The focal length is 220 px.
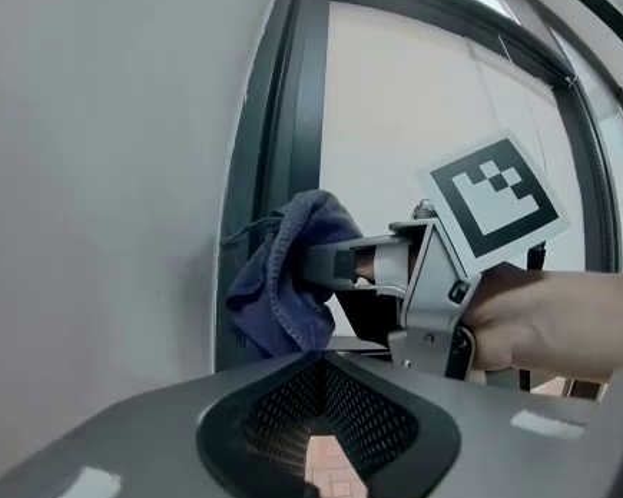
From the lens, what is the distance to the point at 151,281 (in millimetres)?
129

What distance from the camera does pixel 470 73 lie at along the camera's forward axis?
1.165 ft

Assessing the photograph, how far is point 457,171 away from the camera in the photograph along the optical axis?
0.309 feet

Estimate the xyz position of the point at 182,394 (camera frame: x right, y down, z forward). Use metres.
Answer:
(-0.046, 0.051, 0.061)

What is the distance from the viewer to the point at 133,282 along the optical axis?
0.11 metres

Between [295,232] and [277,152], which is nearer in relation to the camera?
[295,232]

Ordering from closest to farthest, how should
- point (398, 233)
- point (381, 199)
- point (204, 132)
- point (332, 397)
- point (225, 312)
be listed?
point (332, 397), point (398, 233), point (204, 132), point (225, 312), point (381, 199)

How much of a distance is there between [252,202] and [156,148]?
0.11m

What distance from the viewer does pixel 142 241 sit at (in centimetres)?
11.9

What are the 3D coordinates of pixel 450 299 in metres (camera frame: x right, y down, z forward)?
(0.067, 0.025, 0.092)

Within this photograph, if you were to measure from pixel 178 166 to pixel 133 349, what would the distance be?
0.437ft

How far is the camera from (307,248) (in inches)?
5.90

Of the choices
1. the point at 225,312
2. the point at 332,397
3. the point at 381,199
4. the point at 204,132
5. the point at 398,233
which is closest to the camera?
the point at 332,397

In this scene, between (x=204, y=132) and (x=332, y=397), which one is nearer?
(x=332, y=397)

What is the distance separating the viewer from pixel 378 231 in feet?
1.04

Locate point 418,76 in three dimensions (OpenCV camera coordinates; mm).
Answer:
(215, -353, 342)

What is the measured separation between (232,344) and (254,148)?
208mm

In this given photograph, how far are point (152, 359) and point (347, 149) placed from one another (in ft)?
1.16

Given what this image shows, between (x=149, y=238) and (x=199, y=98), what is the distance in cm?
12.4

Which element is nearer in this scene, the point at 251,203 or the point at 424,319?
the point at 424,319

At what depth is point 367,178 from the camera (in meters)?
0.32

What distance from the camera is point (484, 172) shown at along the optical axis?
0.09 meters

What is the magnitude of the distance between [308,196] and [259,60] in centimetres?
23.3
